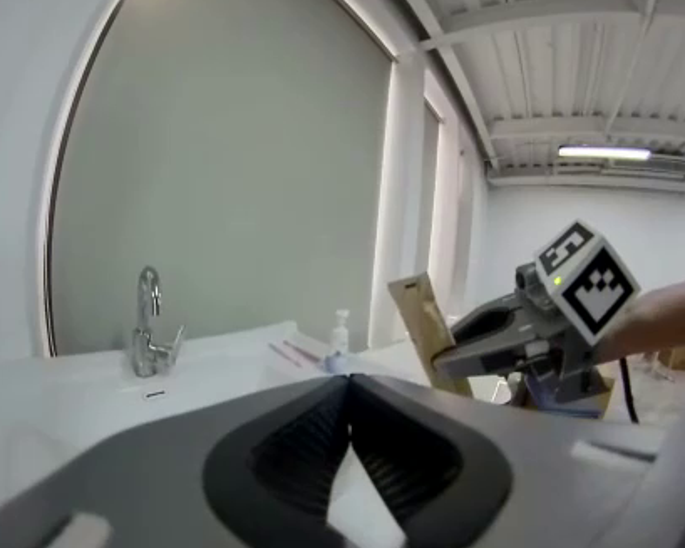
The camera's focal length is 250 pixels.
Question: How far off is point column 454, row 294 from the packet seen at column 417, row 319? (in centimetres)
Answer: 310.4

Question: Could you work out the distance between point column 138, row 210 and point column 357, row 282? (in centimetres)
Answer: 111.1

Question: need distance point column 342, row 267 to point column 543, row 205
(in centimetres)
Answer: 400.7

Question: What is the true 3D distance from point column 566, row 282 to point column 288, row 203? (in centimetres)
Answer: 96.5

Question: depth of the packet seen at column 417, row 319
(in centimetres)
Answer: 23.6

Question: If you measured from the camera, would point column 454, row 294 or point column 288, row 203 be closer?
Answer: point column 288, row 203

